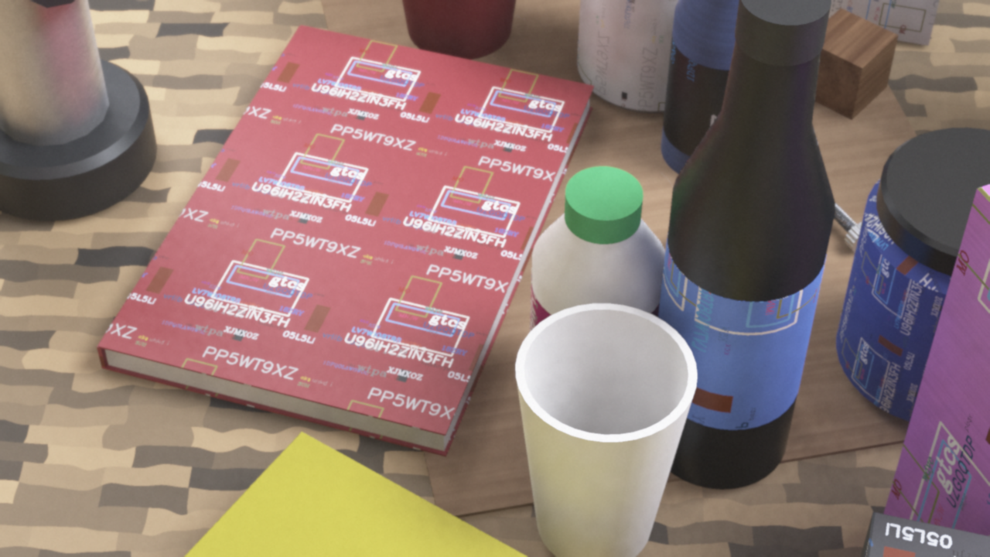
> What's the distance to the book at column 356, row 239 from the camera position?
about 79.2 centimeters
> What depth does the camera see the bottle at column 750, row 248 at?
about 61.3 centimeters
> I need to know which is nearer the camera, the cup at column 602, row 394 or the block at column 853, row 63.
the cup
